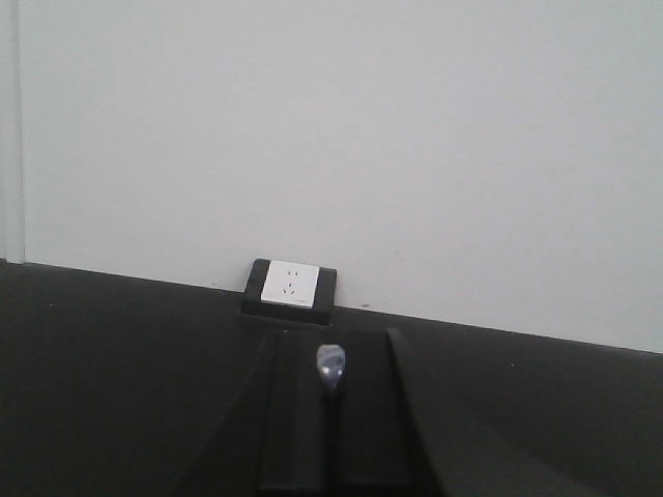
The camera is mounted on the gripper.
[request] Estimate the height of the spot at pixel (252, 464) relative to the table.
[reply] The spot at pixel (252, 464) is 0.301 m above the table.
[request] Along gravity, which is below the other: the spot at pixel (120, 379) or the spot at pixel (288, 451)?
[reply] The one that's lower is the spot at pixel (120, 379).
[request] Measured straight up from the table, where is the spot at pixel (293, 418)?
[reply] The spot at pixel (293, 418) is 0.300 m above the table.
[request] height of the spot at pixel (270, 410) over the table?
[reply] Relative to the table, the height of the spot at pixel (270, 410) is 0.299 m.
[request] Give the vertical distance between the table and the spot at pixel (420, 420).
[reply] Relative to the table, the height of the spot at pixel (420, 420) is 0.306 m.
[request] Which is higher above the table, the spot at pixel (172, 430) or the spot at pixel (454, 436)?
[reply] The one that's higher is the spot at pixel (454, 436).
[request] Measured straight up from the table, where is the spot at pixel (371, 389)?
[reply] Measured up from the table, the spot at pixel (371, 389) is at 0.302 m.
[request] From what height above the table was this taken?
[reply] The lens's height over the table is 0.353 m.
